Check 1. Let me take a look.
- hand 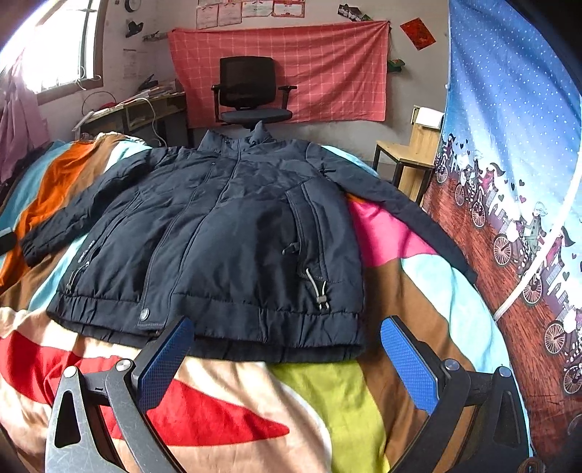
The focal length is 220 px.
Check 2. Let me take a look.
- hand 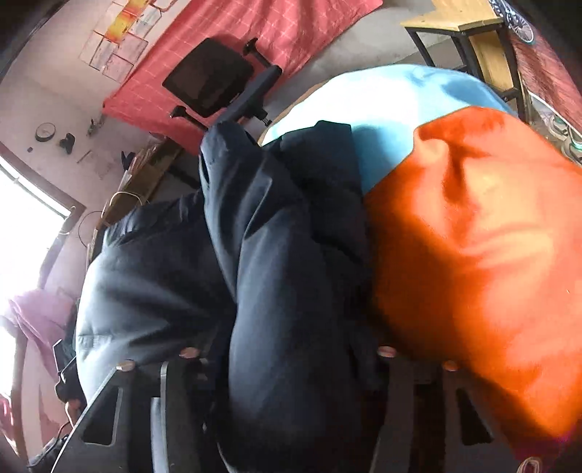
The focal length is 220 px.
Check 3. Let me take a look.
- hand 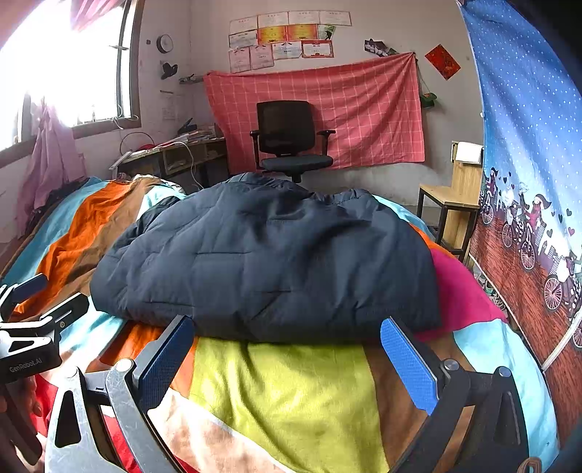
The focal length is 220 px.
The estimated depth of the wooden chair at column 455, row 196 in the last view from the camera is 896 millimeters.
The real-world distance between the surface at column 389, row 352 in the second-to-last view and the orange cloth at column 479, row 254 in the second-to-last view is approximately 59 millimeters.
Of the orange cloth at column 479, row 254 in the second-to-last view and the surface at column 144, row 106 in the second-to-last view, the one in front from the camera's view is the orange cloth at column 479, row 254 in the second-to-last view.
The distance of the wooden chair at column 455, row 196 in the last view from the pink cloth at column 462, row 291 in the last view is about 911 millimeters.
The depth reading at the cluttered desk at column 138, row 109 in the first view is 820 millimeters.
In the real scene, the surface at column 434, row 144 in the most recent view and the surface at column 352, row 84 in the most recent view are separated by 948 millimeters, point to point.
